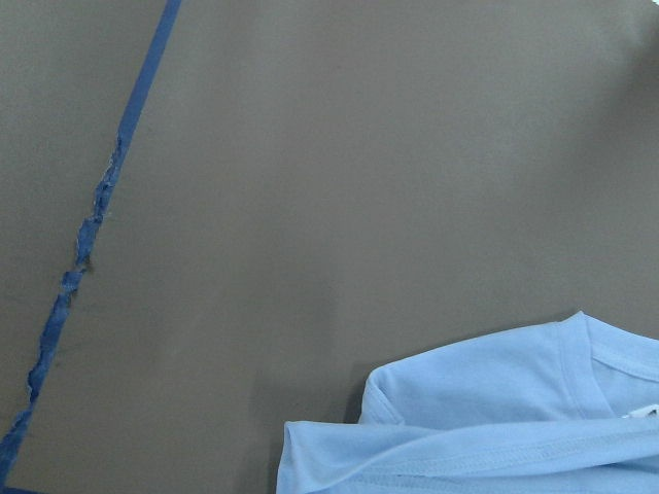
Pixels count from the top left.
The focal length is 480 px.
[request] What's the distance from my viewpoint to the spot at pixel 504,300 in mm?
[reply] 285
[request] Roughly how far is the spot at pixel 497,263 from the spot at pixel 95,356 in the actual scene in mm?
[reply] 235
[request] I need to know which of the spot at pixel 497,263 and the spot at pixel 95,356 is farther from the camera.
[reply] spot at pixel 497,263
